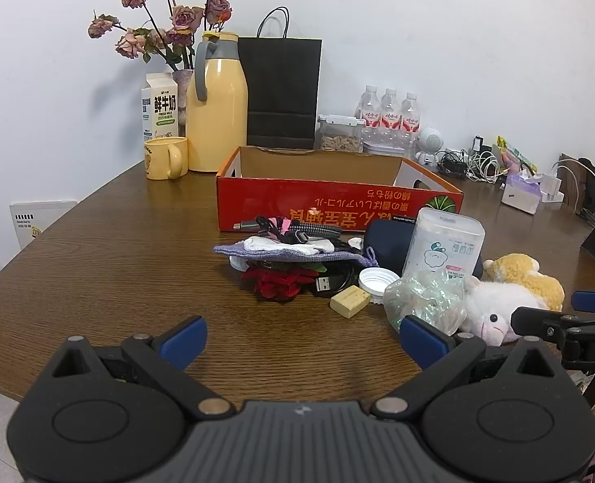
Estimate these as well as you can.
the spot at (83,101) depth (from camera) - 28.5 in
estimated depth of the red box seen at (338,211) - 14.5 in
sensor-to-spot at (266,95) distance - 27.2 in
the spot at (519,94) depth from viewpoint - 30.7 in
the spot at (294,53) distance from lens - 25.2 in
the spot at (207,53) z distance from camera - 20.6 in
